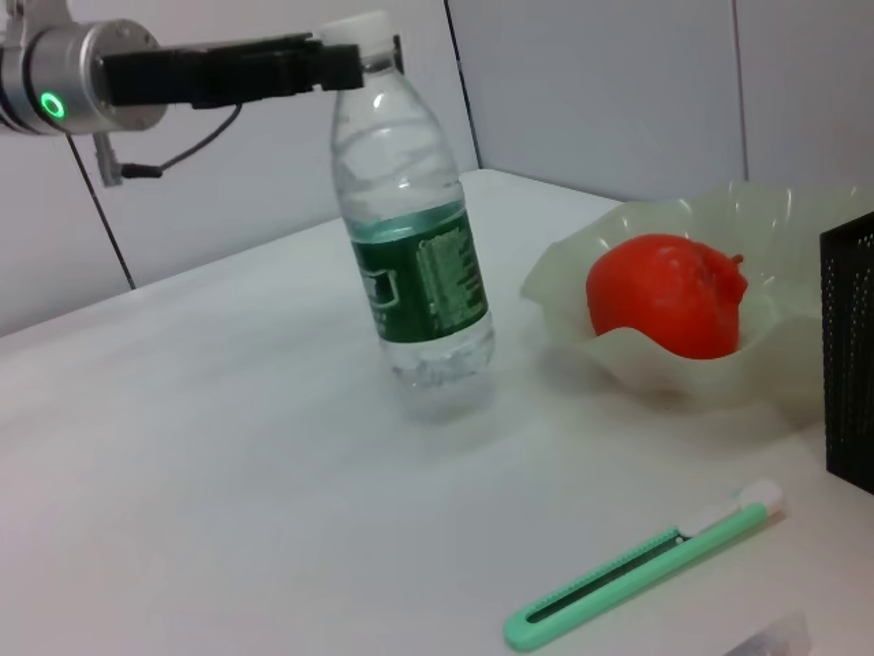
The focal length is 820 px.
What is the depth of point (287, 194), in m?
0.874
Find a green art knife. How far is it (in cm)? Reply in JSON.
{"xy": [642, 566], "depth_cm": 32.2}
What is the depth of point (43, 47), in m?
0.415
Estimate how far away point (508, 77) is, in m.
0.825
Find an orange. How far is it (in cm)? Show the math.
Position in the image: (669, 293)
Edge pixels: (589, 273), (739, 311)
Apparent span = √((739 - 589)² + (311 - 273)²) = 155 px
Actual span ≈ 8.3 cm
Distance from the camera = focal length × actual span / apparent span = 820 × 8.3 / 155 = 43.9 cm
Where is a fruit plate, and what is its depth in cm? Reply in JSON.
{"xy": [765, 220], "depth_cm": 52.3}
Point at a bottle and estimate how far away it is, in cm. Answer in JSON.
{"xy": [417, 261], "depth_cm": 40.9}
